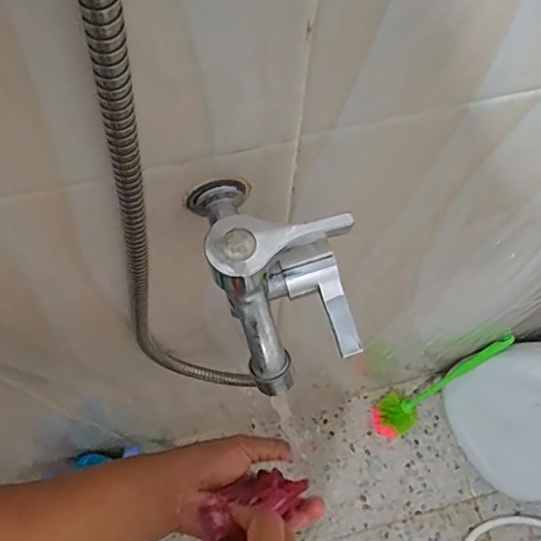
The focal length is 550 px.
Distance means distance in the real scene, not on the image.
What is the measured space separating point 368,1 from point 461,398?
0.99 metres

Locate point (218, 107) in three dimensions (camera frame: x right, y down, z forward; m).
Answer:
(-0.022, -0.069, 0.233)

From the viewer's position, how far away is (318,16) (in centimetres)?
20.6

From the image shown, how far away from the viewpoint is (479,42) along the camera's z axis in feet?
0.80

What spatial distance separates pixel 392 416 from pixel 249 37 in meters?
1.02

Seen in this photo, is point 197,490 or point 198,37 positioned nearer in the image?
point 198,37

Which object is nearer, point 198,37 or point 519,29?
point 198,37

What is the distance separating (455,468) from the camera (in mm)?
1161

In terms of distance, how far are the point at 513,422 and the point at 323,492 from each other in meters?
0.40

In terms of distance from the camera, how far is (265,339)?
0.901ft

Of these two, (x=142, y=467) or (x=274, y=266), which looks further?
(x=142, y=467)

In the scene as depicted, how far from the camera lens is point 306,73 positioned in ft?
0.76

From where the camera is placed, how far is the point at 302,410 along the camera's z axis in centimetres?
119.1

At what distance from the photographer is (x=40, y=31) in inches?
10.21

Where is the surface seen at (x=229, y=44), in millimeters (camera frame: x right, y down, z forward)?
(-15, -83, 203)

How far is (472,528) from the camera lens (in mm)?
1115

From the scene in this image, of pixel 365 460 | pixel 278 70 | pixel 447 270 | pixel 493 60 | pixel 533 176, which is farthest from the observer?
pixel 365 460

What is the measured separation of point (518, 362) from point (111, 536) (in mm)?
830

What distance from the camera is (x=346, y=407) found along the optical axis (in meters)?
1.20

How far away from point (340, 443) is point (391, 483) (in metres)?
0.13

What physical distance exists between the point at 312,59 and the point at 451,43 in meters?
0.06

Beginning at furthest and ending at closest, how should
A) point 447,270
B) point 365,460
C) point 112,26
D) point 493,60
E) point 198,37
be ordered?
1. point 365,460
2. point 447,270
3. point 493,60
4. point 198,37
5. point 112,26

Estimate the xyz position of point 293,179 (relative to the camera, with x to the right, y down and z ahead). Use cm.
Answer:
(1.3, -5.0, 30.6)
